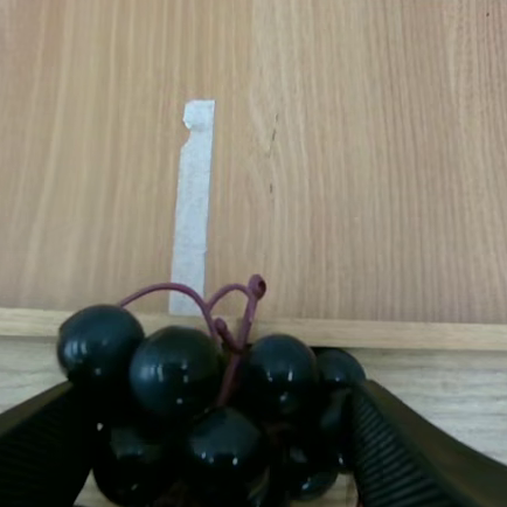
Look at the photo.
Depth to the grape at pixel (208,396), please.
The depth is 10 centimetres.
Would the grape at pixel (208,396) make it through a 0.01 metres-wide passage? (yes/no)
no
